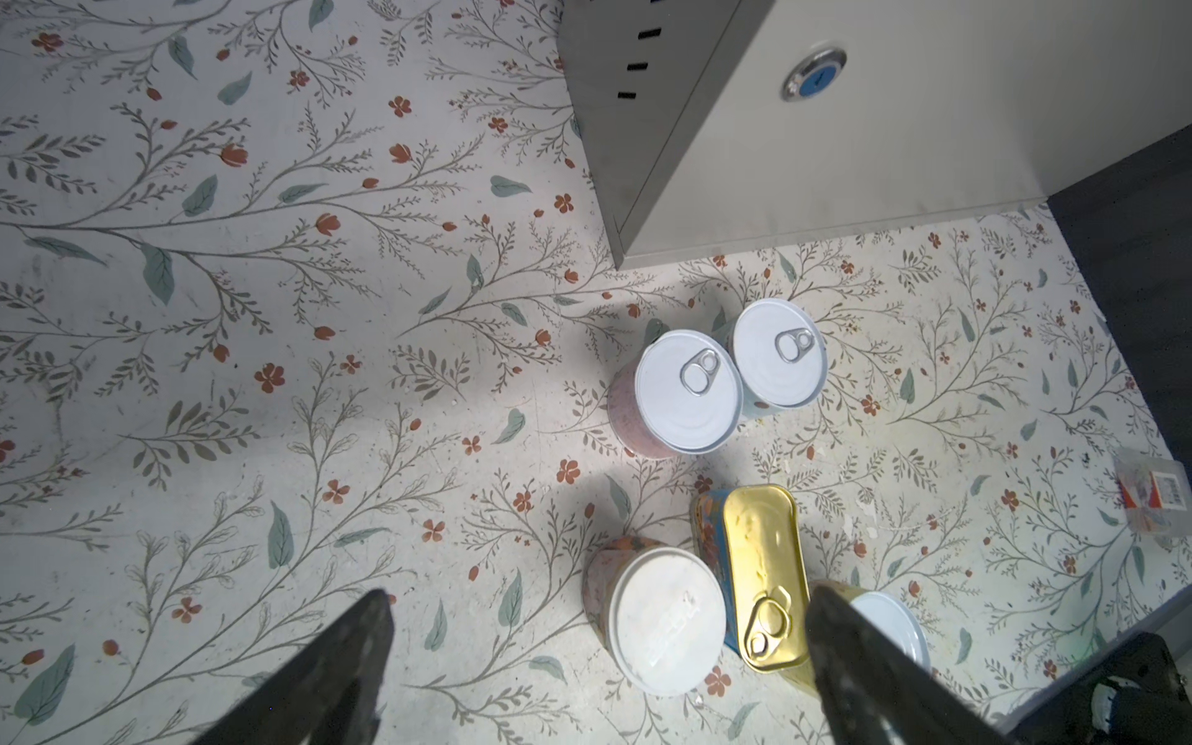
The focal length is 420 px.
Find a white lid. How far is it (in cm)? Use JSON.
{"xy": [668, 601], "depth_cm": 22.0}
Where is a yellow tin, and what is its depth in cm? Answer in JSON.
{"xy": [742, 521], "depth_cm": 26.8}
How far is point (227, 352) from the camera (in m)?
0.26
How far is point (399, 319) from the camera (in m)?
0.29
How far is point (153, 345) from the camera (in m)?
0.25
